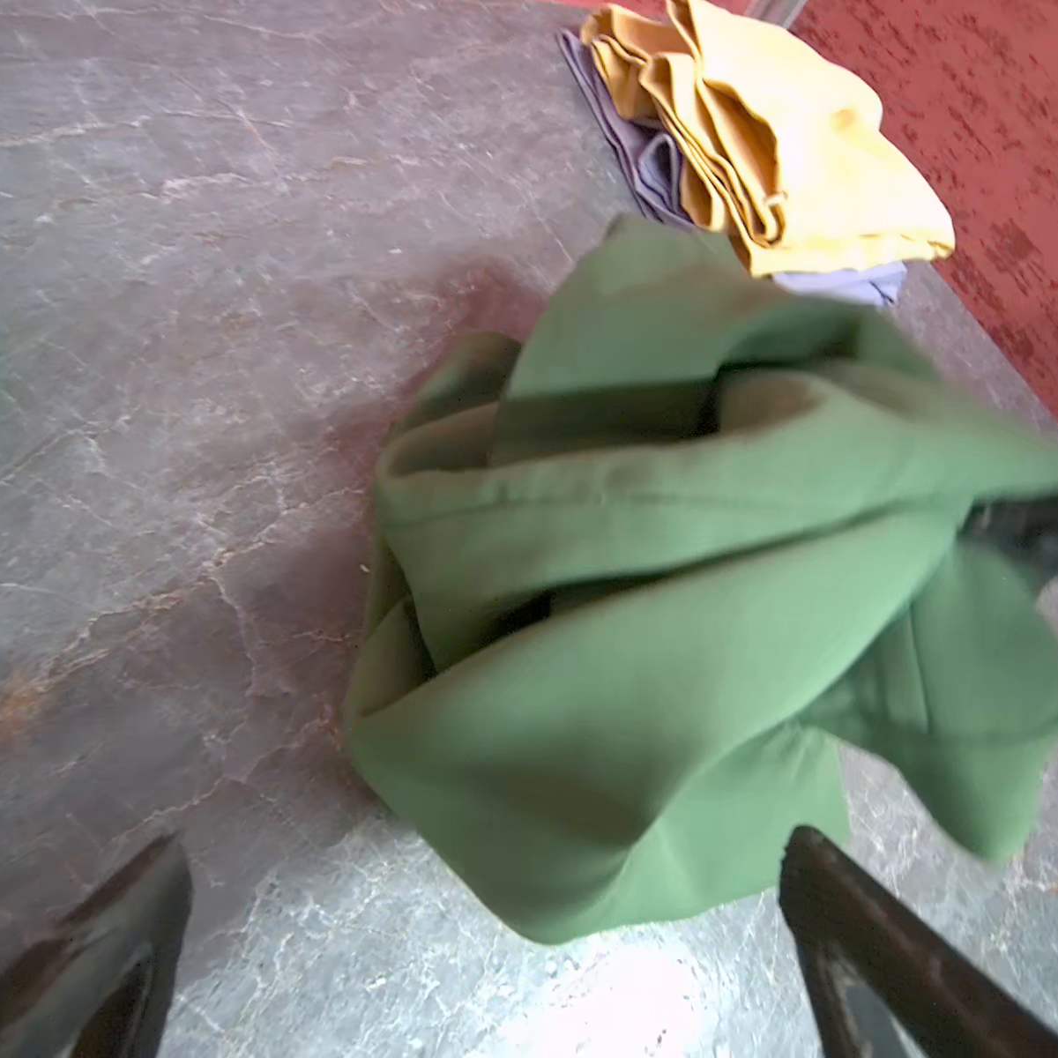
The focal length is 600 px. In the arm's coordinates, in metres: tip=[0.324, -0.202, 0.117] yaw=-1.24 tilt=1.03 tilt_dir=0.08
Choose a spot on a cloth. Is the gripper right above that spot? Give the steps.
Cloth: at (678, 582)
Going straight down, the gripper lands at: (357, 871)
Gap right in the image: about 0.031 m
Gap up in the image: about 0.042 m
Image right, in the arm's axes = (cos(yaw), sin(yaw)) = (cos(-1.24), sin(-1.24)) = (0.325, -0.946)
Image up, in the arm's axes = (-sin(yaw), cos(yaw)) = (0.946, 0.325)
Move = gap right * image right + gap up * image up = 0.031 * (0.325, -0.946) + 0.042 * (0.946, 0.325) = (0.050, -0.016) m
Target = tip + move = (0.324, -0.202) + (0.050, -0.016) = (0.374, -0.218) m
Distance to move = sqrt(0.050^2 + (-0.016)^2) = 0.052 m
Lined up (within 0.02 m)? 0.052 >= 0.02, so no
